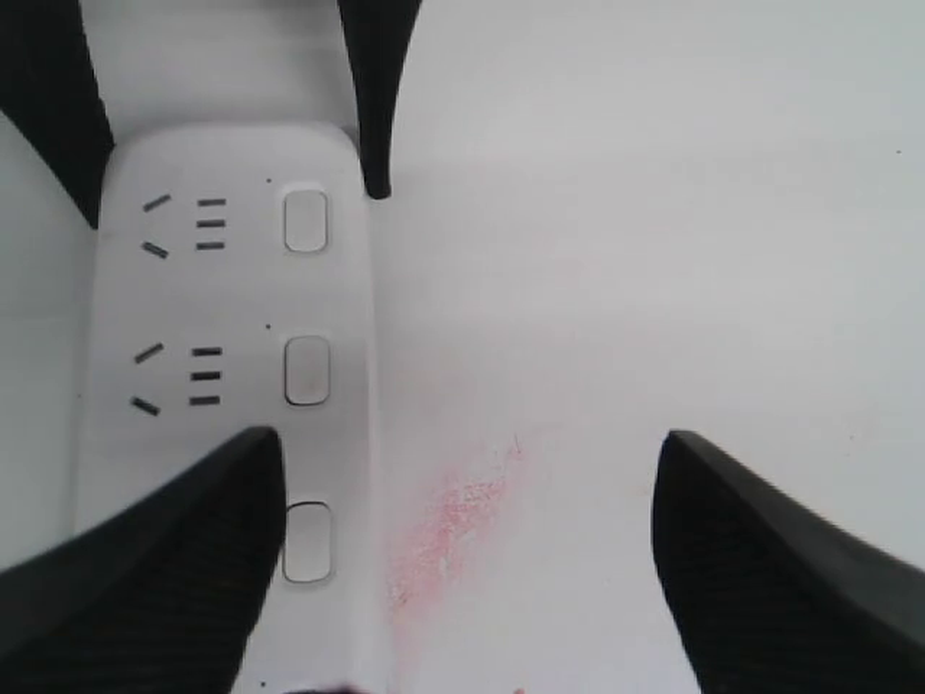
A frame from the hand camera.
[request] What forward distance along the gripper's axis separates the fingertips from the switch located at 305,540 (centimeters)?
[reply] 4.4 cm more.
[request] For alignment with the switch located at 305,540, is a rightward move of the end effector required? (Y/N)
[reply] N
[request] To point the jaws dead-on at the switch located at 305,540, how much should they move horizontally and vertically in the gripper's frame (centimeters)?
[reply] Go 3.9 cm to the left and 3.8 cm down.
